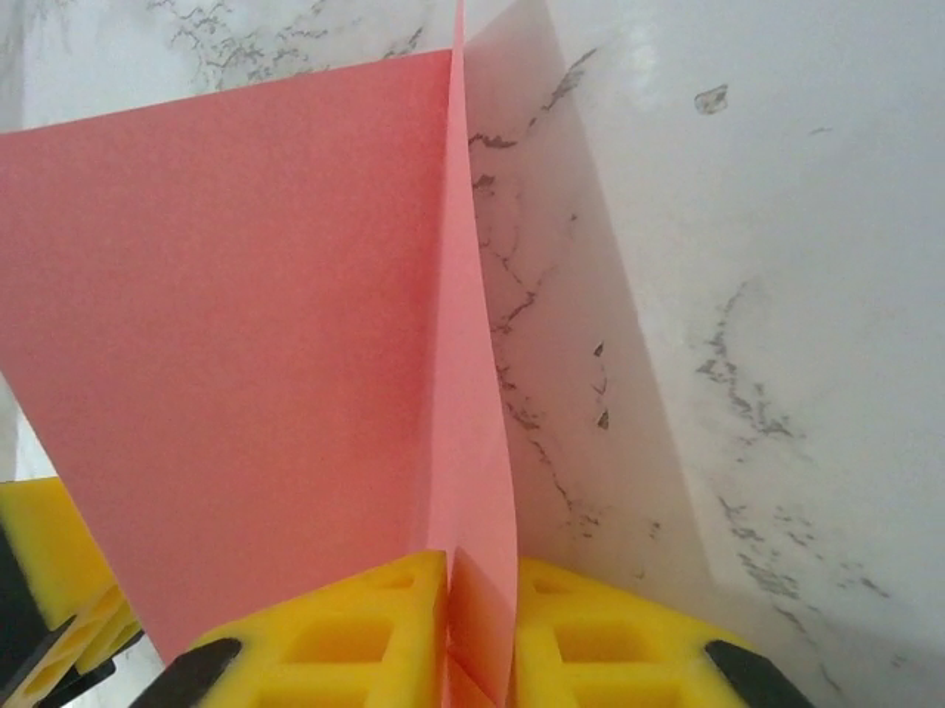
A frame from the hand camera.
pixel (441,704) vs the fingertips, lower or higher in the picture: Lower
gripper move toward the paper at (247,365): Left 3.8 centimetres, up 3.0 centimetres, forward 1.8 centimetres
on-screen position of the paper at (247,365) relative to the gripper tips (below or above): Above
